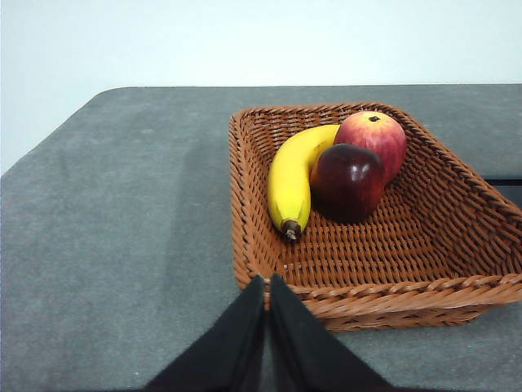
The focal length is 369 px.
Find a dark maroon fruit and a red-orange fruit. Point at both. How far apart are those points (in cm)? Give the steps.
Dark maroon fruit: pixel (348, 181), depth ≈ 29.8 cm
Red-orange fruit: pixel (374, 137), depth ≈ 33.4 cm
Offset in the image plane ≈ 5.1 cm
Depth offset = 33.4 − 29.8 = 3.6 cm
Total distance = √(offset in the image plane² + depth offset²) = √(5.1² + 3.6²) = 6.2 cm
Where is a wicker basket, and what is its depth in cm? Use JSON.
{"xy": [375, 286], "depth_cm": 19.4}
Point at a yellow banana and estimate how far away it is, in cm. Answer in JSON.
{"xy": [293, 175], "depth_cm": 31.7}
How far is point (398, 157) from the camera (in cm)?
34.4
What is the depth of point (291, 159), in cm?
33.8
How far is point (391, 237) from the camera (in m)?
0.310
